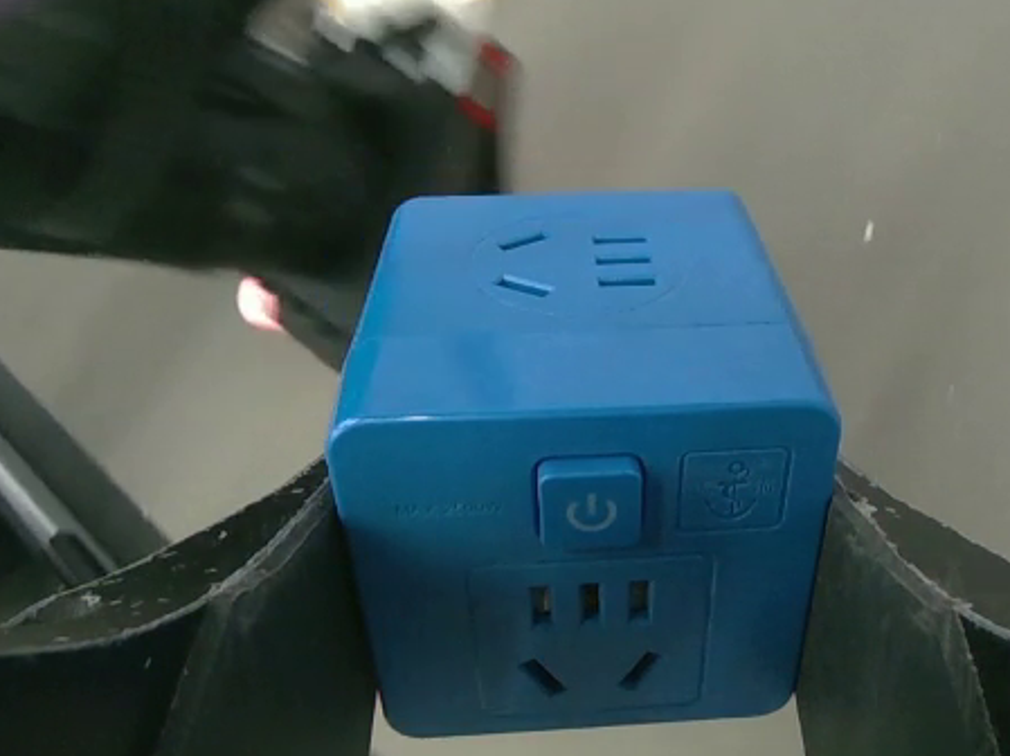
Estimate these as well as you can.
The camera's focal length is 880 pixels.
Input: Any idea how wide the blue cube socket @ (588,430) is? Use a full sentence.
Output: The real width of the blue cube socket @ (588,430) is roughly 5.8 centimetres.
